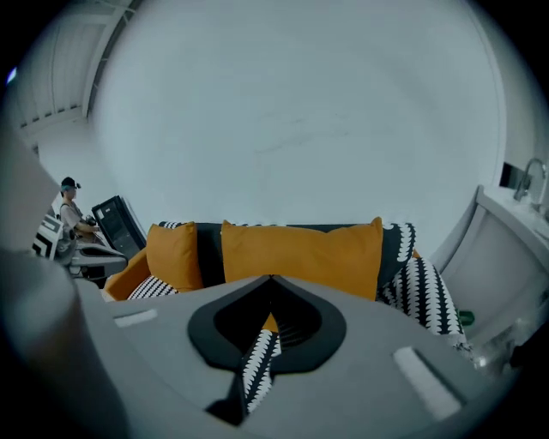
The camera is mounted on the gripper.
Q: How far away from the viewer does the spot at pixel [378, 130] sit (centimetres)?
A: approximately 26.7 centimeters
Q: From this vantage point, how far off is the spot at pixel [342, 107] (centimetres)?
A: approximately 27.1 centimeters
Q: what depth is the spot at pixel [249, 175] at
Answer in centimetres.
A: approximately 45.9 centimeters
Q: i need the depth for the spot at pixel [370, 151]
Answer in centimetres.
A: approximately 30.3 centimeters
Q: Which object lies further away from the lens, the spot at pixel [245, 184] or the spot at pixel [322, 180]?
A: the spot at pixel [245, 184]
